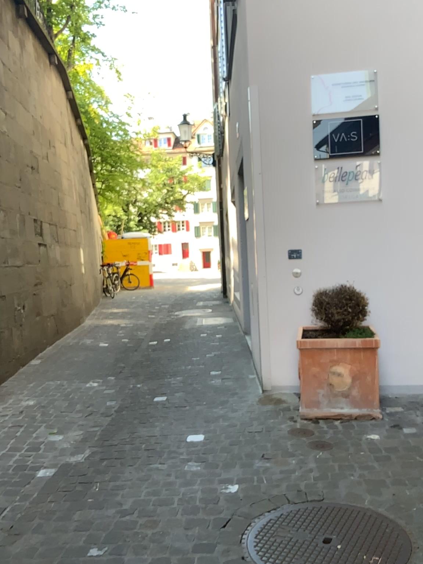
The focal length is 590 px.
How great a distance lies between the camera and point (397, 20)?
4.49 m

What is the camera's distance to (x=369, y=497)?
2914 mm

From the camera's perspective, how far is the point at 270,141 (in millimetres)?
4695

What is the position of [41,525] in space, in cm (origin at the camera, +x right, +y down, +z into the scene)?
(-82, 117, 289)

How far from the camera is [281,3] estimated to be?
15.3 ft

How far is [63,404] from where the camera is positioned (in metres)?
4.82

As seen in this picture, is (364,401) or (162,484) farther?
(364,401)

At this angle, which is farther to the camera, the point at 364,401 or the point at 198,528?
the point at 364,401

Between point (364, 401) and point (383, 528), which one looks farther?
point (364, 401)

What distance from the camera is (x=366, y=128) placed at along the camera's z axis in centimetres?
455

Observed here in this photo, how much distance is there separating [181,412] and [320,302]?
1.33 m

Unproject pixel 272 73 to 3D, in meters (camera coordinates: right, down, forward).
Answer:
(0.49, -1.66, 4.67)

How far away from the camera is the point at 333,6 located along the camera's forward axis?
4576 mm

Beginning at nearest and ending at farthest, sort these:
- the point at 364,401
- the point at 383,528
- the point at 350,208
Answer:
the point at 383,528, the point at 364,401, the point at 350,208

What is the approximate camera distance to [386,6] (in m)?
4.51

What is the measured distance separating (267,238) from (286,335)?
2.57ft

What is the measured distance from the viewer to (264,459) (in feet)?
11.4

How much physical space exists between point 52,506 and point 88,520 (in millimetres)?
289

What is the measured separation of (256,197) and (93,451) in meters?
2.27

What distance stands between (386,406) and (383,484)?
131cm

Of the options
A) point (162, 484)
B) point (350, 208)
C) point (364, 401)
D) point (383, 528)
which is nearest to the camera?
point (383, 528)

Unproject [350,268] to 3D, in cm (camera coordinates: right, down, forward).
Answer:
(109, -10, 464)

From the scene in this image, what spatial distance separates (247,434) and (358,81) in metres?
2.78
